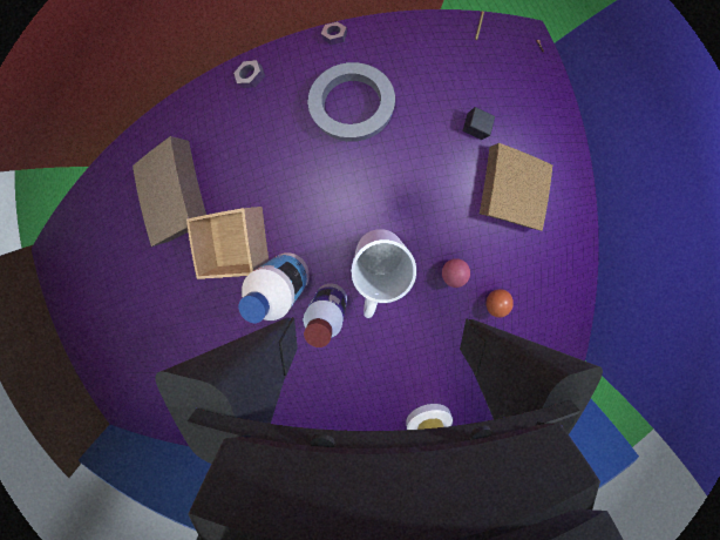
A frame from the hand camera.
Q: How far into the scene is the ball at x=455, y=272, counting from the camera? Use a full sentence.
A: The ball at x=455, y=272 has a depth from the camera of 31.9 cm.
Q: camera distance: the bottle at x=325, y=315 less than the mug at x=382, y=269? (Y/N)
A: Y.
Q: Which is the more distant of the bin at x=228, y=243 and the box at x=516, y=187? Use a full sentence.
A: Of the bin at x=228, y=243 and the box at x=516, y=187, the one farther from the camera is the bin.
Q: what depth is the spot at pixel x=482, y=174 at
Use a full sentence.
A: The spot at pixel x=482, y=174 appears at a camera distance of 31.8 cm.
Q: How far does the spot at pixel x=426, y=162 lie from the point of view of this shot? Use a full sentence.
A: The z-distance from the camera to the spot at pixel x=426, y=162 is 31.9 cm.
